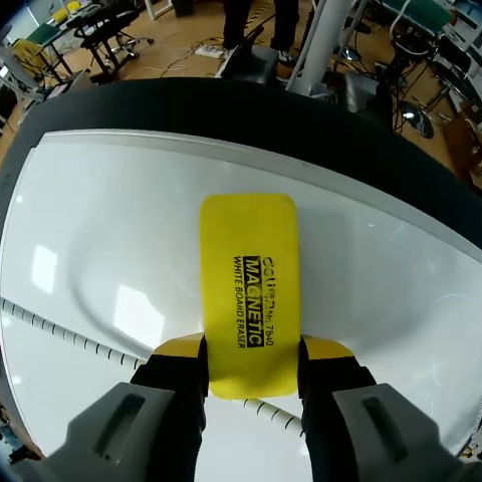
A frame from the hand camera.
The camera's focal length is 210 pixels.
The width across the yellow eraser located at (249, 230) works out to 0.043 m.
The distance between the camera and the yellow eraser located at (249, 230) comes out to 0.095 m.
